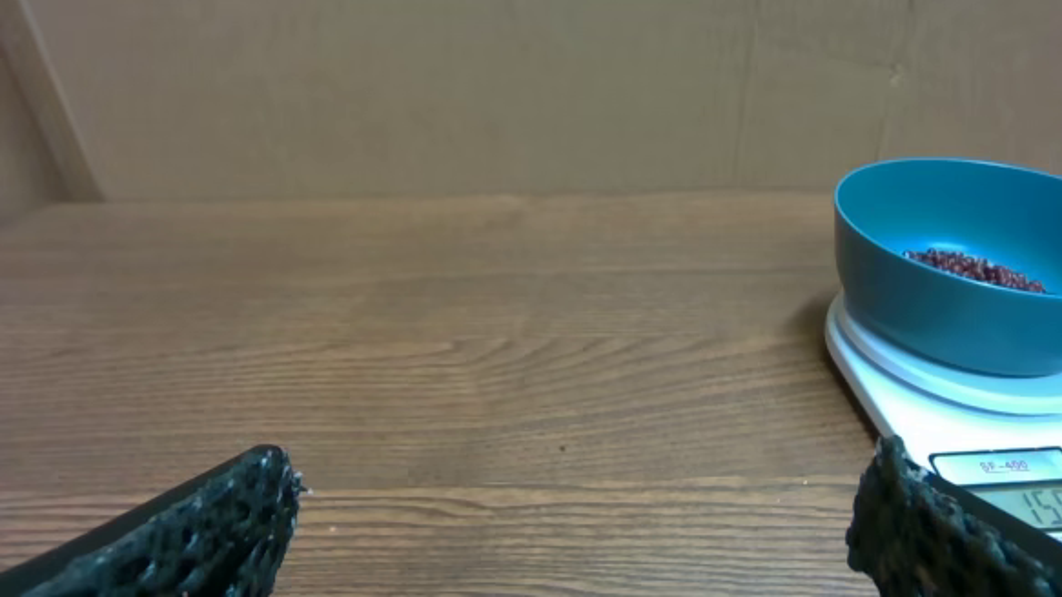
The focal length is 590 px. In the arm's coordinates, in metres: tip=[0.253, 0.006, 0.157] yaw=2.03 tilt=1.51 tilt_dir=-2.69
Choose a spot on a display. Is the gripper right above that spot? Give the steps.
Display: pixel (1046, 501)
Where the gripper would land: below the image
Offset right in the image ≈ 0.209 m
Offset up in the image ≈ 0.112 m
Image right, in the arm's axes = (cos(yaw), sin(yaw)) = (cos(2.03), sin(2.03)) = (-0.443, 0.896)
Image up, in the arm's axes = (-sin(yaw), cos(yaw)) = (-0.896, -0.443)
Move = offset right × image right + offset up × image up = 0.209 × (-0.443, 0.896) + 0.112 × (-0.896, -0.443) = (-0.193, 0.138) m
Goal = tip + move = (0.253, 0.006) + (-0.193, 0.138) = (0.060, 0.144) m
Distance to move = √((-0.193)² + 0.138²) = 0.237 m
Lined up (within 0.02 m)? 0.237 ≥ 0.02, so no
